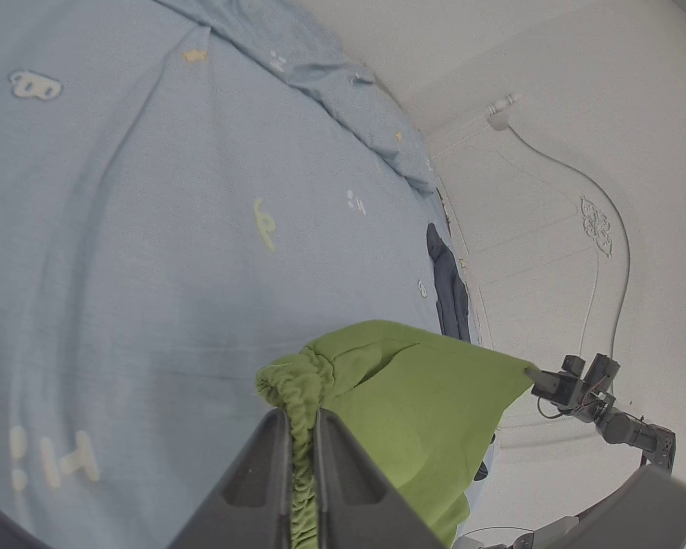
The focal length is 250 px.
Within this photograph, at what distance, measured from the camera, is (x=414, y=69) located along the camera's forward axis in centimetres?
126.3

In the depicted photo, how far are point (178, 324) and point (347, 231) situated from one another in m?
0.246

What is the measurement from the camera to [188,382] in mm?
124

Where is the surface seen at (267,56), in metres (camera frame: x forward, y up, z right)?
(0.318, 0.358, -0.108)

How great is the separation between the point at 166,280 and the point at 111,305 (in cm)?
3.8

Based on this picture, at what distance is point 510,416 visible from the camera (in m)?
0.744

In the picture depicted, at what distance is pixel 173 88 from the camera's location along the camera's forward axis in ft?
0.570

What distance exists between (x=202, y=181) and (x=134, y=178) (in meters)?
0.055

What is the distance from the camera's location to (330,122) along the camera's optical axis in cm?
43.1

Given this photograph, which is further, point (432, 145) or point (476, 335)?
point (432, 145)

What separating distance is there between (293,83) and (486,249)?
0.902 meters

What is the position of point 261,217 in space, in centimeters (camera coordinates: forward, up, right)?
(21.7, 5.3, -7.3)

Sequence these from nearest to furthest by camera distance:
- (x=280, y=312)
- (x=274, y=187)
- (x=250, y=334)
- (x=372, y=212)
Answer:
(x=250, y=334) → (x=280, y=312) → (x=274, y=187) → (x=372, y=212)

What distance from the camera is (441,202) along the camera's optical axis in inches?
41.65

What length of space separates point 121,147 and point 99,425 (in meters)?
0.182

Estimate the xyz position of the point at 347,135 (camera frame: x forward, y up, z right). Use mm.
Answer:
(479, 284, 16)

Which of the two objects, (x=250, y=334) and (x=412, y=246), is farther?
(x=412, y=246)

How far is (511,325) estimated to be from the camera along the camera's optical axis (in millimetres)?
830

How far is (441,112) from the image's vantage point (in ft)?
4.151

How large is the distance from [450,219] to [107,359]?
1.185 meters

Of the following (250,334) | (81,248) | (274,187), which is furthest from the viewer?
(274,187)

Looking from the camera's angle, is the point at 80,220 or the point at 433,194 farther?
the point at 433,194

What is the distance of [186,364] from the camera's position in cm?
12.7
